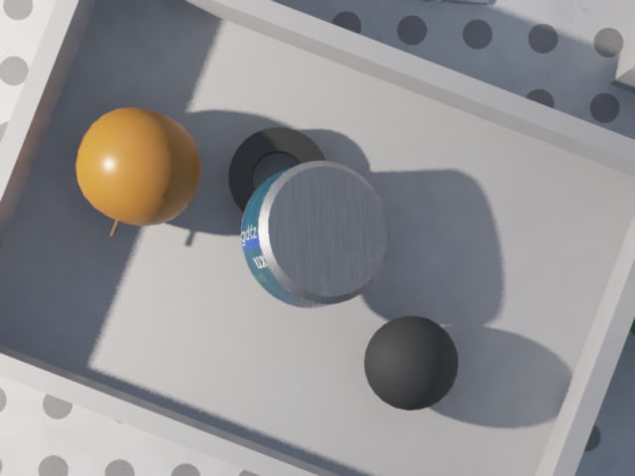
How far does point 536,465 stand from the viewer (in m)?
1.34

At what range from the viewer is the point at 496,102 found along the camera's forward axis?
4.185 feet

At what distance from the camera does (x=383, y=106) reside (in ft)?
4.42

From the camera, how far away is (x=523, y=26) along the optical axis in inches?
53.25

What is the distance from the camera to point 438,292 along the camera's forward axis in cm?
134.4

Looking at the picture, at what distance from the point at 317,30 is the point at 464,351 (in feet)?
0.73

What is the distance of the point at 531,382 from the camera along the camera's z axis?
134.2 centimetres

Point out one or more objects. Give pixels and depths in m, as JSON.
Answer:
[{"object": "can", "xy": [316, 234], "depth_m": 1.280}]

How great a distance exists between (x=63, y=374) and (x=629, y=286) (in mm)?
337

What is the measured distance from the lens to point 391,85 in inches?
53.05

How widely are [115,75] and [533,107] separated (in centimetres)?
26.1

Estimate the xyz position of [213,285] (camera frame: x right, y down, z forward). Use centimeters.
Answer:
(-6.4, 2.9, 134.2)

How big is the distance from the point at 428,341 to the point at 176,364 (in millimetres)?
161

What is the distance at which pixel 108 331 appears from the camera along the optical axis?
1.34m

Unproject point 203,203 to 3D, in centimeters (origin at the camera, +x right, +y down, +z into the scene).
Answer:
(-7.0, -2.1, 134.4)
